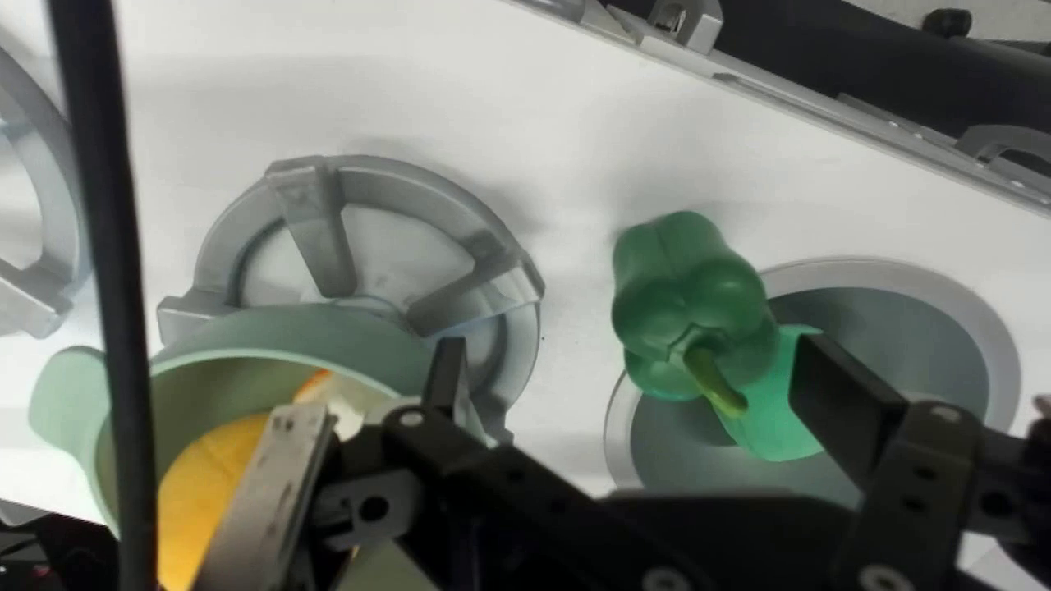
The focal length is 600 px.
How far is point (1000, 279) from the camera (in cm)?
21.6
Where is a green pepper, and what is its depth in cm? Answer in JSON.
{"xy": [695, 327], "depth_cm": 16.6}
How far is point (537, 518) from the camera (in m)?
0.08
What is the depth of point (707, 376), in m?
0.16
